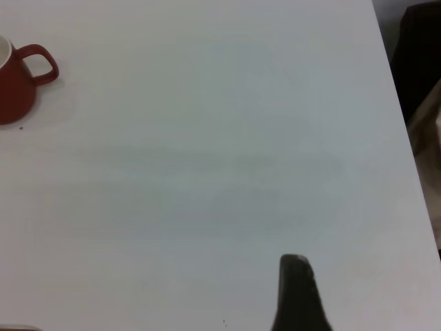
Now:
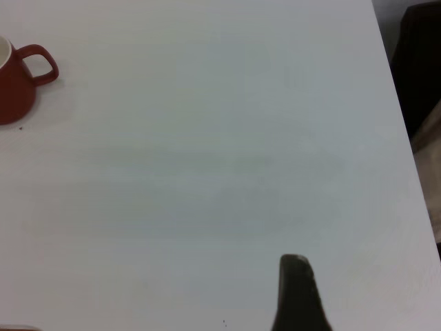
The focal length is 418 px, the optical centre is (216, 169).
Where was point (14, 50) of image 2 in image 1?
[14, 50]
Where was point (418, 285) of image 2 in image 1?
[418, 285]
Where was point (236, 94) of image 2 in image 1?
[236, 94]
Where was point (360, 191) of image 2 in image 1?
[360, 191]
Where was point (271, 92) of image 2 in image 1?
[271, 92]
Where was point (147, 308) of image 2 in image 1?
[147, 308]
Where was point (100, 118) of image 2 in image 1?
[100, 118]
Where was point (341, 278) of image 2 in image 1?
[341, 279]
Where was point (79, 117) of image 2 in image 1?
[79, 117]
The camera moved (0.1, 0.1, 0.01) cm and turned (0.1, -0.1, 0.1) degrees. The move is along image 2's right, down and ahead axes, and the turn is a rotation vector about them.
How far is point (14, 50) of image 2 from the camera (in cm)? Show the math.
In image 1: (14, 50)
Lens distortion: small
With the camera's turn undone = (14, 50) rotated by (-0.1, 0.1, -0.1) degrees = (15, 51)
Disparity in x = 15 − 14 = 1 px, too small to triangulate
Depth by eye ≈ 49.5 cm
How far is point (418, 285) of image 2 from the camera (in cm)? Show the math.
In image 1: (418, 285)
Lens distortion: small
With the camera's turn undone = (418, 285) rotated by (-0.1, 0.1, -0.1) degrees = (419, 286)
Disparity in x = 419 − 418 = 1 px, too small to triangulate
Depth by eye ≈ 46.8 cm
